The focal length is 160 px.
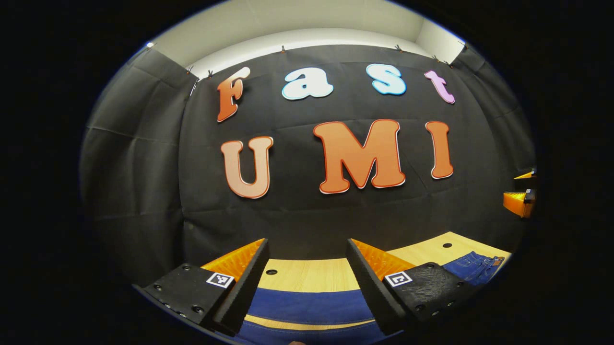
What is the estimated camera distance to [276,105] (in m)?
0.643

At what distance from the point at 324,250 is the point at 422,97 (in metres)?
1.016

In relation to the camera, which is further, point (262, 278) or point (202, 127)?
point (202, 127)

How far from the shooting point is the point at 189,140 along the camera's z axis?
2.321 feet

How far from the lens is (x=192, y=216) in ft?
2.184

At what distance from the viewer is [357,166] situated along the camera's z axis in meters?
0.578

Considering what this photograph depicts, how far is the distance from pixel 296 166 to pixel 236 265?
0.557 m

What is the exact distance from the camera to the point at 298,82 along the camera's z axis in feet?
2.079

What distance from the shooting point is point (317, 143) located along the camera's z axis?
61.3 centimetres

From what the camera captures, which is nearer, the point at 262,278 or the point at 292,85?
the point at 262,278

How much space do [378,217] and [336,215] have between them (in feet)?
0.606

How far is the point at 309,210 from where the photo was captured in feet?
2.091

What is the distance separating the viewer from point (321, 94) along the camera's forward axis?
609 mm

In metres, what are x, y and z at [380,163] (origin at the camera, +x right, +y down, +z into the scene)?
(0.290, -0.055, 0.556)

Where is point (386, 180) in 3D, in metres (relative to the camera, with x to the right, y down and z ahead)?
(0.321, 0.023, 0.555)

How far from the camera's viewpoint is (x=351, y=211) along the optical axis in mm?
609

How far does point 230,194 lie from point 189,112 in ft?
2.340

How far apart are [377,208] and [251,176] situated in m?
0.583

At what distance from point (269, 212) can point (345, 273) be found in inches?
19.35

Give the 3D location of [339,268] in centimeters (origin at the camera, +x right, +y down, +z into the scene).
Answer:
(16.4, 53.0, 62.8)
